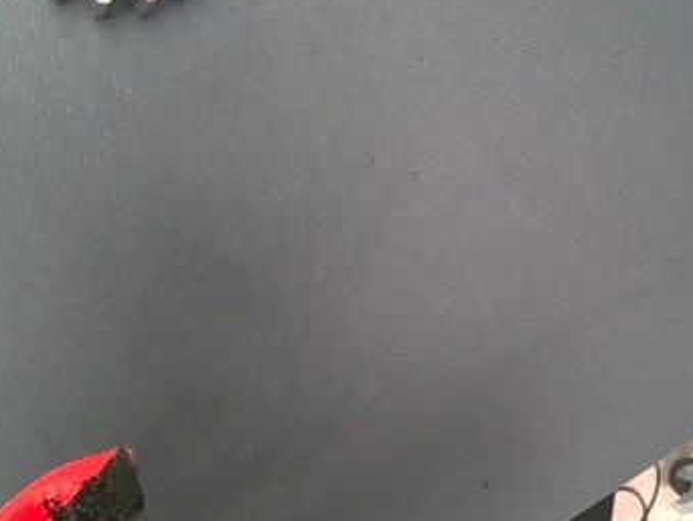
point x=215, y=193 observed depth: 18.7 centimetres
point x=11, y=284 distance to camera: 17.7 centimetres
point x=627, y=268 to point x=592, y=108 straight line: 4.8 centimetres
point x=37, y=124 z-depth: 17.4 centimetres
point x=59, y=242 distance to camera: 17.9 centimetres
